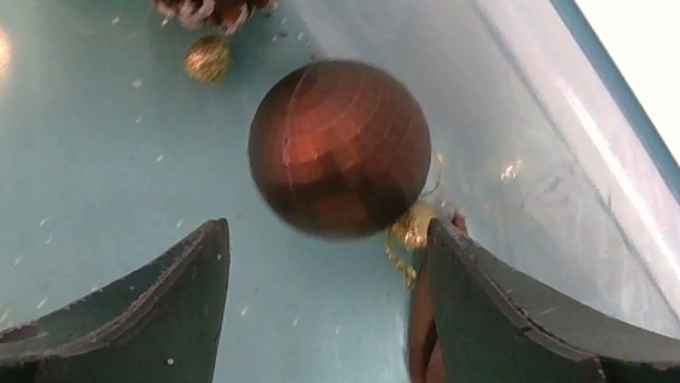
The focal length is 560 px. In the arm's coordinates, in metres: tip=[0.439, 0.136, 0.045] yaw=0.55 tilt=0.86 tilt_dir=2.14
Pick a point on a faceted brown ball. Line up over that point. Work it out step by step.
Faceted brown ball: at (339, 138)
Going straight down, the gripper lands at: (326, 234)
Offset right in the image: about 0.004 m
Offset up in the image: about 0.026 m
Image right, in the arm's axes = (cos(yaw), sin(yaw)) = (cos(0.55), sin(0.55)) = (0.853, 0.523)
Image up, in the arm's axes = (-sin(yaw), cos(yaw)) = (-0.523, 0.853)
Move = offset right * image right + offset up * image up = 0.004 * (0.853, 0.523) + 0.026 * (-0.523, 0.853) = (-0.010, 0.024) m
Goal = tip + move = (0.439, 0.136) + (-0.010, 0.024) = (0.429, 0.160) m
Distance to move = sqrt((-0.010)^2 + 0.024^2) = 0.026 m
Lined up before moving (within 0.02 m)? 0.026 >= 0.02, so no
